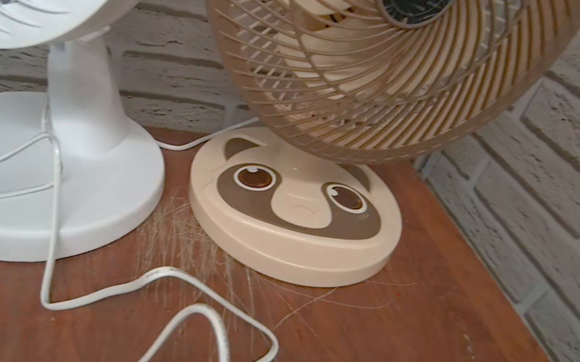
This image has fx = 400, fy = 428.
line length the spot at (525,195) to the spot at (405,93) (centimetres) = 26
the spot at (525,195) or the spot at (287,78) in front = spot at (287,78)
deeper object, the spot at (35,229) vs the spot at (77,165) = spot at (77,165)
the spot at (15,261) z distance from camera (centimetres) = 27
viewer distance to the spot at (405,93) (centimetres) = 30
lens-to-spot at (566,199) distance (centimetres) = 43
